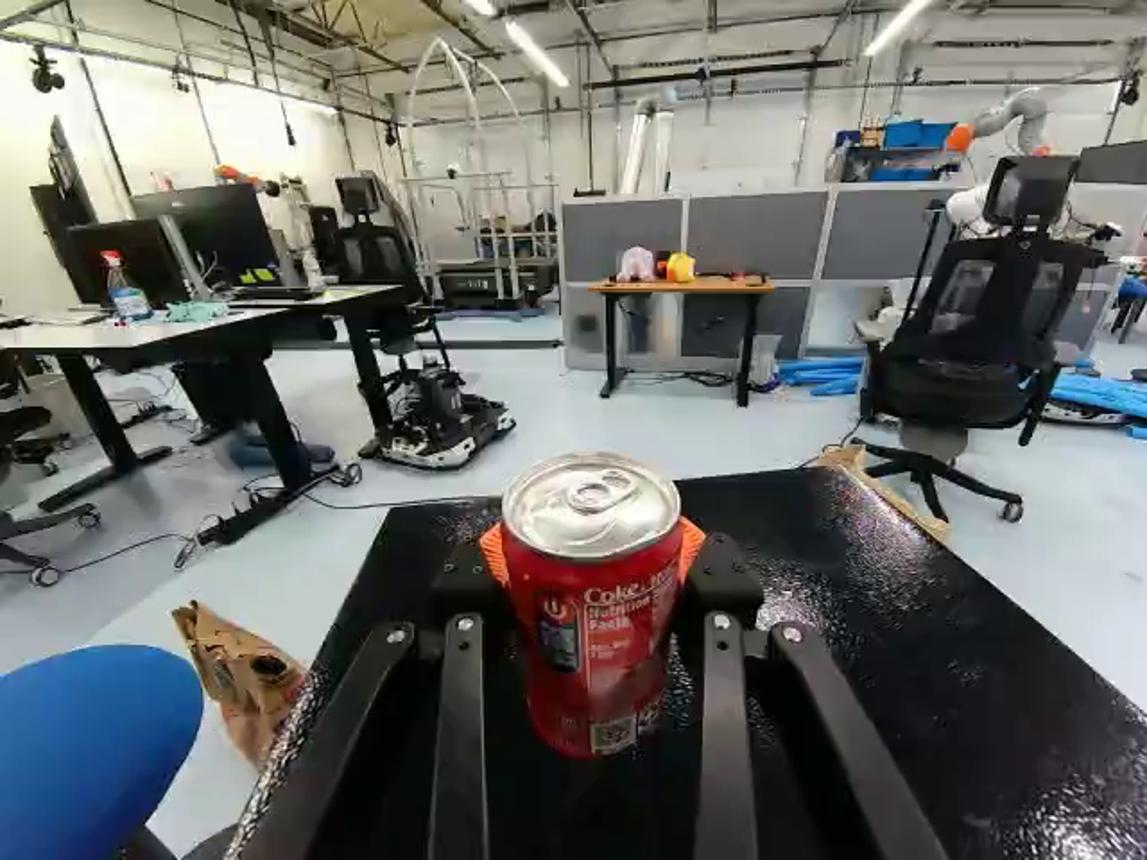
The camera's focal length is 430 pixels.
the red can est. width: 5.1 cm.
the red can long side: 11.4 cm.
the brown bag to the red can straight line: 106.7 cm.
the brown bag distance from viewpoint: 83.7 cm.
